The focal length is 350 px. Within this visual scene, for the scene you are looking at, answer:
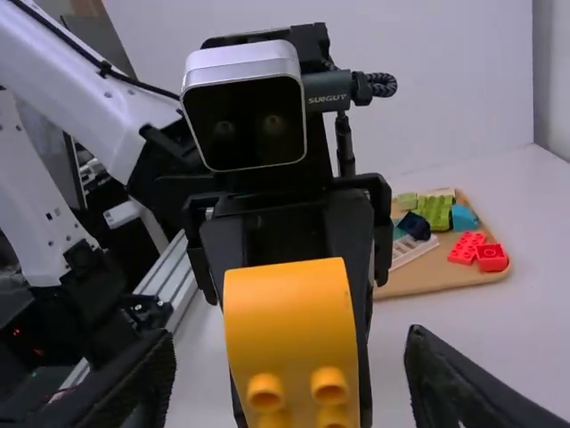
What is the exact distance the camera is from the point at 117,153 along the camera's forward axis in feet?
0.808

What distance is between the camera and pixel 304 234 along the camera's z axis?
0.496ft

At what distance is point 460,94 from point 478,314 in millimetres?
484

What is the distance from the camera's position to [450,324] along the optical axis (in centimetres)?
40.3

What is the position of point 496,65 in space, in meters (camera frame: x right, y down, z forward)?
(0.408, -0.296, 0.671)

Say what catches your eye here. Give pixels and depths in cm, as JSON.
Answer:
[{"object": "block", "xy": [289, 313], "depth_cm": 8.5}, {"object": "board", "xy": [427, 279], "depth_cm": 47.3}]

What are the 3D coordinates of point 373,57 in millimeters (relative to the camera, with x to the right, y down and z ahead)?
(170, -312, 675)

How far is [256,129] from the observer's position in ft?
0.430

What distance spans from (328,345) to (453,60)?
29.31 inches

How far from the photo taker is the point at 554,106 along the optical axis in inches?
26.57

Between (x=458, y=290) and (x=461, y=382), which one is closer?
(x=461, y=382)

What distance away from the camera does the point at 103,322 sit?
410mm

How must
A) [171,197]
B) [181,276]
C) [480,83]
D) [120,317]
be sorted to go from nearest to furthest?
[171,197] < [120,317] < [181,276] < [480,83]

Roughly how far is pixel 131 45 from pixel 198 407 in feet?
2.238

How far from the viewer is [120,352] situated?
431 mm

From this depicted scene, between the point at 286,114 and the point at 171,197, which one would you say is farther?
the point at 171,197

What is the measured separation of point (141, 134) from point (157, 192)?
0.134 feet

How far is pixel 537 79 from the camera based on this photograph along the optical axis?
68.5 centimetres
